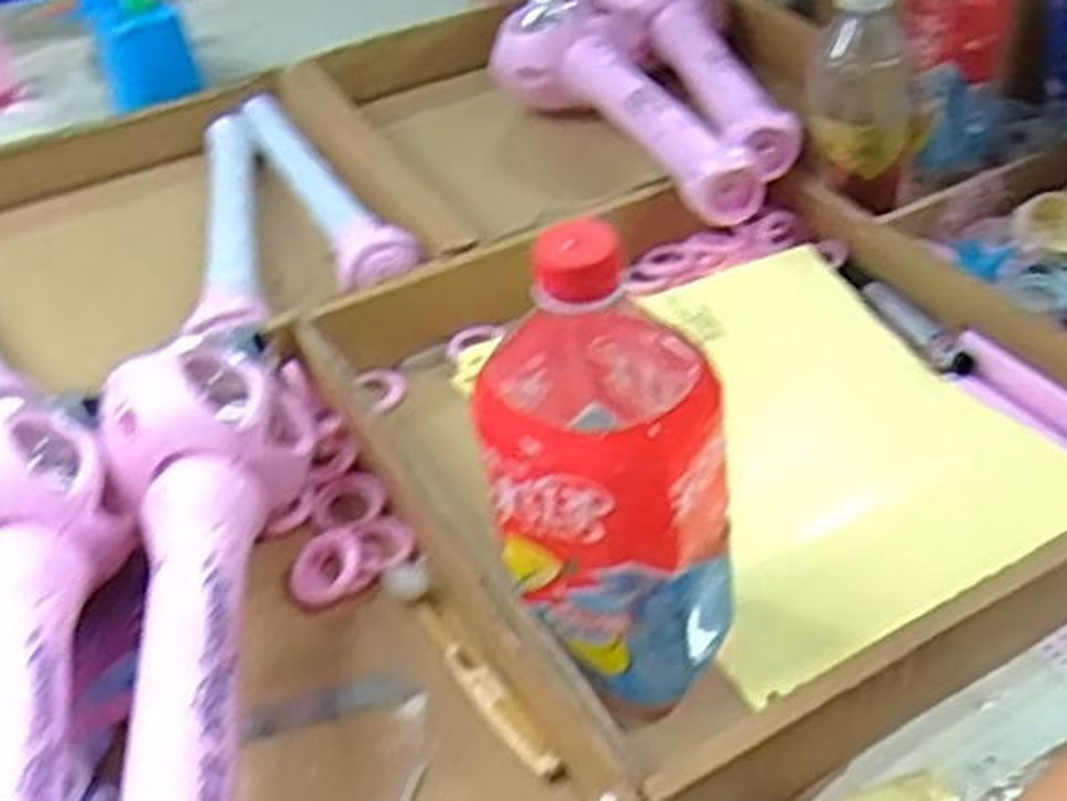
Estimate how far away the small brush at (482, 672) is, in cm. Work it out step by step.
Opposite edges: (395, 565), (558, 779)
Physical size across the line of sight ≈ 12.2 cm
Apparent size = √((558 - 395)² + (779 - 565)²) = 269 px
Focal length ≈ 1150 px
Distance = focal length · physical size / apparent size = 1150 · 12.2 / 269 = 52.2 cm
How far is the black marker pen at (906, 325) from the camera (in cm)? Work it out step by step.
Opposite edges: (847, 262), (969, 373)
Physical size across the line of sight ≈ 10.0 cm
Apparent size = √((969 - 847)² + (373 - 262)²) = 165 px
Distance = focal length · physical size / apparent size = 1150 · 10.0 / 165 = 69.7 cm
